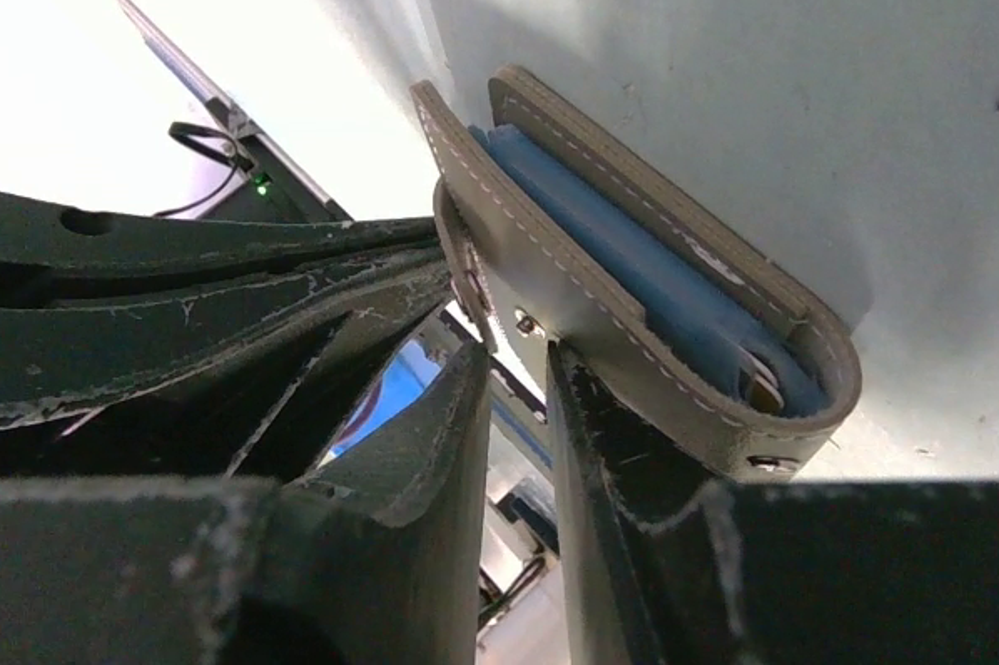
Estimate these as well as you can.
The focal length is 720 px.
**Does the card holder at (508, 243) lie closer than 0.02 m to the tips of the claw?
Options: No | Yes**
No

